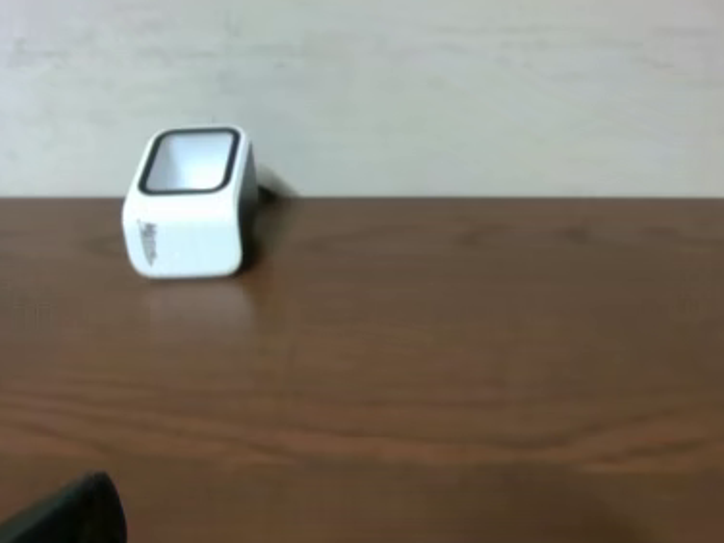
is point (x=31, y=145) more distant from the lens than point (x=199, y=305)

Yes

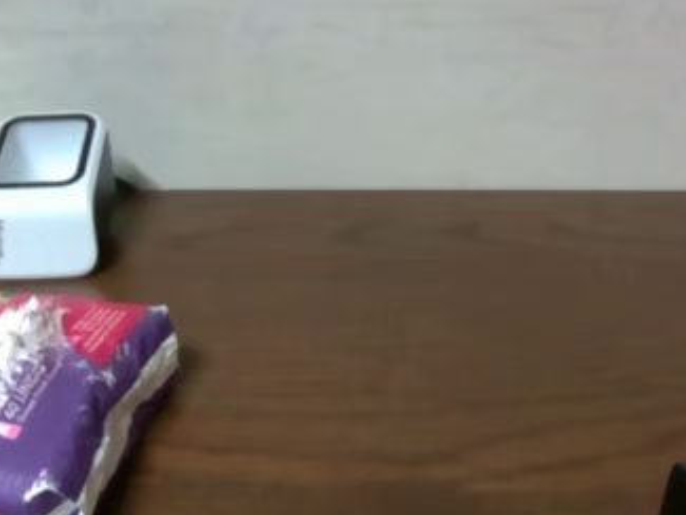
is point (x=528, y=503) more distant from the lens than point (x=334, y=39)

No

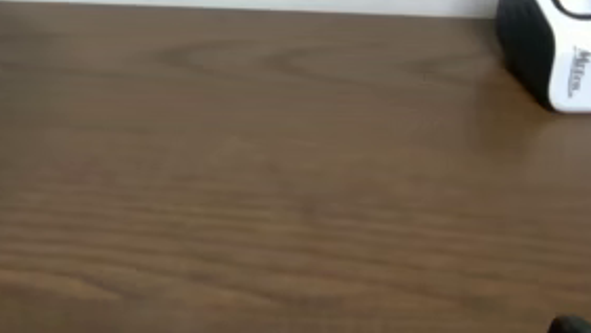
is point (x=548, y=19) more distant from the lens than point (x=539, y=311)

Yes

